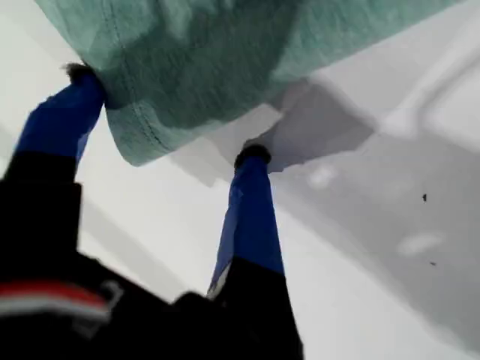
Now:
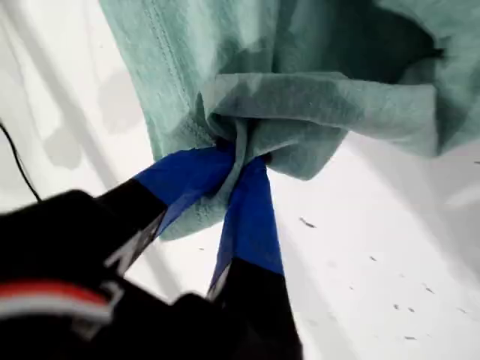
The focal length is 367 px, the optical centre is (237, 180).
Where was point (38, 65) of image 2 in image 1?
out of view
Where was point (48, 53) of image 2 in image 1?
out of view
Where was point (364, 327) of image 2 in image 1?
out of view
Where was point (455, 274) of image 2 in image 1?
out of view
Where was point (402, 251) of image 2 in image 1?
out of view
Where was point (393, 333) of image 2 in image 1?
out of view
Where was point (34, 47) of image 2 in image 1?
out of view
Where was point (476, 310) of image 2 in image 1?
out of view
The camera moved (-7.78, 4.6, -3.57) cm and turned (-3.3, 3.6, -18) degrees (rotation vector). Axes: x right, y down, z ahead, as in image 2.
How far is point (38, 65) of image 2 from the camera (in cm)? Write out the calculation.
Match in image 1: out of view, so can't triangulate
Depth ≈ 34.2 cm
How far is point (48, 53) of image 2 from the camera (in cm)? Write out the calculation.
Match in image 1: out of view, so can't triangulate
Depth ≈ 32.3 cm
